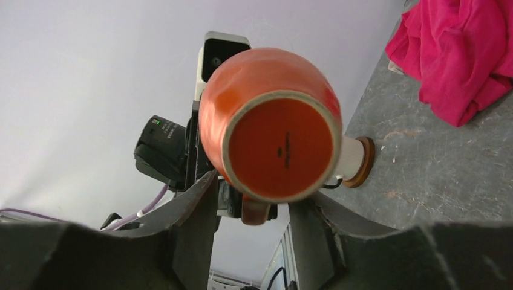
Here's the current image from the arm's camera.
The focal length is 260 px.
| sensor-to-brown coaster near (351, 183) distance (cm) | 51.0 |
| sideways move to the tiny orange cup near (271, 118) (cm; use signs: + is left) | -0.7 |
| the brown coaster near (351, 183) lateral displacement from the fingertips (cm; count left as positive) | -19.0 |
